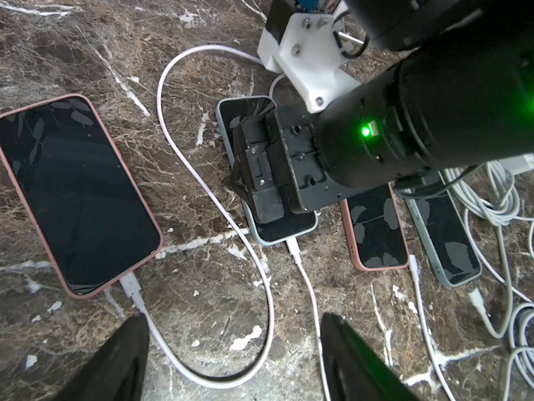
1. Say how far the tool tip is from the pink-cased phone seen at (73, 195).
165 mm
